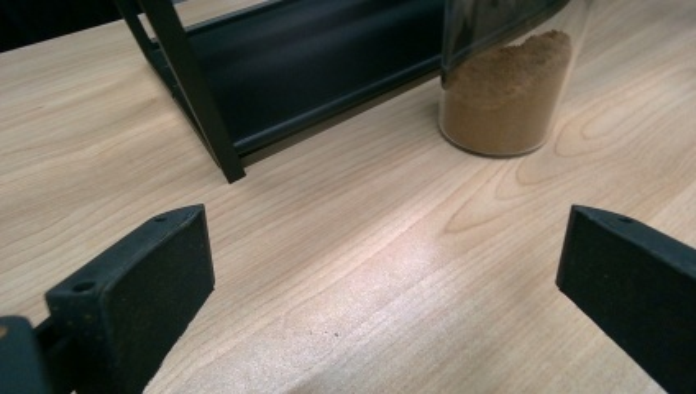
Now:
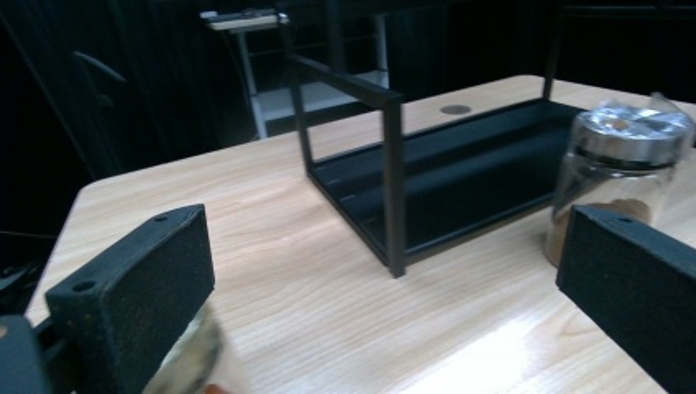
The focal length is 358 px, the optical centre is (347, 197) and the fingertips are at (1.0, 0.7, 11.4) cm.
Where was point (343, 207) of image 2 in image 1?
[179, 98]
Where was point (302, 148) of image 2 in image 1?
[132, 26]
